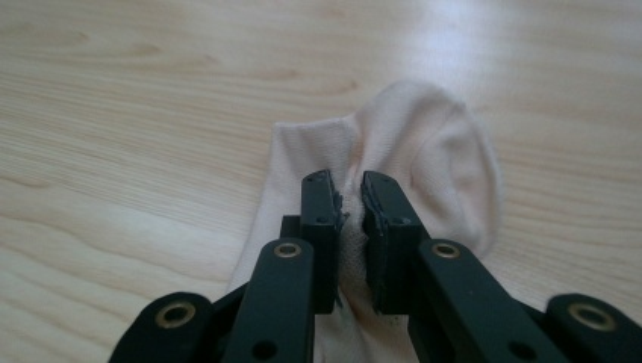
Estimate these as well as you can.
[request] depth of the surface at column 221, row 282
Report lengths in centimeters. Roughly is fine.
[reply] 12 centimetres
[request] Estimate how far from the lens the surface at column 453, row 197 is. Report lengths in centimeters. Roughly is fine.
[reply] 11 centimetres
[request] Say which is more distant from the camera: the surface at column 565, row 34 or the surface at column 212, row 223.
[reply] the surface at column 565, row 34
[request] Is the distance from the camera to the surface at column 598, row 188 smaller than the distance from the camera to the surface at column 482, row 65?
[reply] yep
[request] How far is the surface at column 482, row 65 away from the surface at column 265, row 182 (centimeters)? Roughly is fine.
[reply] 13 centimetres
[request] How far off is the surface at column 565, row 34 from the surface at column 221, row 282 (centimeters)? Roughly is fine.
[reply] 22 centimetres
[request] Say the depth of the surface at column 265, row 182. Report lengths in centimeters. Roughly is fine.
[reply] 13 centimetres
